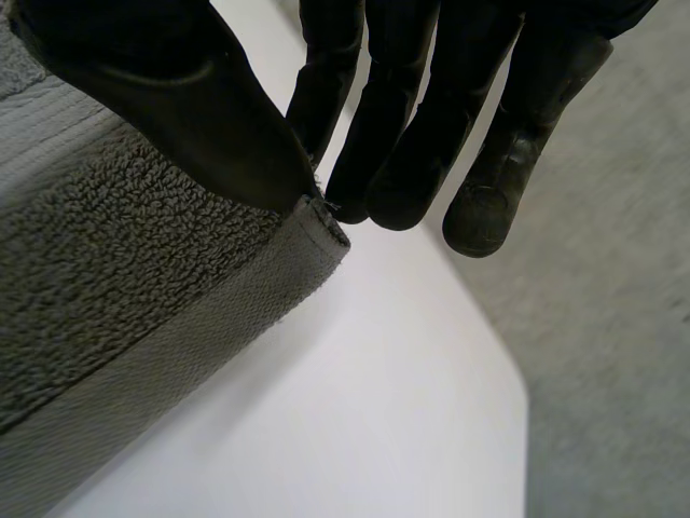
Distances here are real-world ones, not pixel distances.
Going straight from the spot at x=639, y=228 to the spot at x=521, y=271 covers 143 millimetres.
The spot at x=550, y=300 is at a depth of 564 millimetres.
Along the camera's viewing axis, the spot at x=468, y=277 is 600 millimetres out.
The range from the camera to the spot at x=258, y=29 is 525 millimetres.
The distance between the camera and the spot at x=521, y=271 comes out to 569 millimetres.
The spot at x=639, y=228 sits 500 millimetres from the camera.
